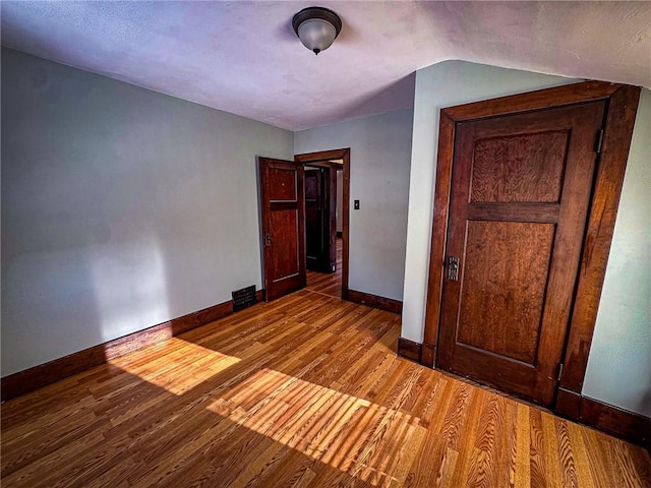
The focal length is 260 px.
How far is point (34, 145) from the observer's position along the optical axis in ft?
5.90

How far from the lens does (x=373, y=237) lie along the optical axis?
10.7 ft

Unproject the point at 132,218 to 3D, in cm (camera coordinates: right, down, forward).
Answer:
(-168, -23, 231)

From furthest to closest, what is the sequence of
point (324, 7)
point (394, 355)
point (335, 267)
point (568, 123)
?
point (335, 267) > point (394, 355) > point (568, 123) > point (324, 7)

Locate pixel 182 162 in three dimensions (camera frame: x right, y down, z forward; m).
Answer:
(-1.40, -0.80, 2.60)

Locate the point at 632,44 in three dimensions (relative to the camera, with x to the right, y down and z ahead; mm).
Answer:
(1176, -767, 1014)

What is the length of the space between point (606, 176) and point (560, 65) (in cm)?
64

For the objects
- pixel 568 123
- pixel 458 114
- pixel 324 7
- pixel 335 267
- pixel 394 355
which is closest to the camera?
pixel 324 7

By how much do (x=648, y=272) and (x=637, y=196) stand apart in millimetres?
413

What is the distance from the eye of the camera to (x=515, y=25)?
3.76 ft

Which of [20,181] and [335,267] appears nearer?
[20,181]

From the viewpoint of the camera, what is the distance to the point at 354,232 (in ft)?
11.2

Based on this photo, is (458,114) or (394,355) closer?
(458,114)

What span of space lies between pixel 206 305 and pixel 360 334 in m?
1.71

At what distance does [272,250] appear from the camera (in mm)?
3545

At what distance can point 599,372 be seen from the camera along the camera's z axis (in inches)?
61.9

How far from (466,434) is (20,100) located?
350 centimetres

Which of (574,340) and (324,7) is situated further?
(574,340)

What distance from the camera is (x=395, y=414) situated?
5.62 feet

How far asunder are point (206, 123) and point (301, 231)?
1823 millimetres

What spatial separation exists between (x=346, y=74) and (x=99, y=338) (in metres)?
2.92

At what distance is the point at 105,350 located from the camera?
222 cm

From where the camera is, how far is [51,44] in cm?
163
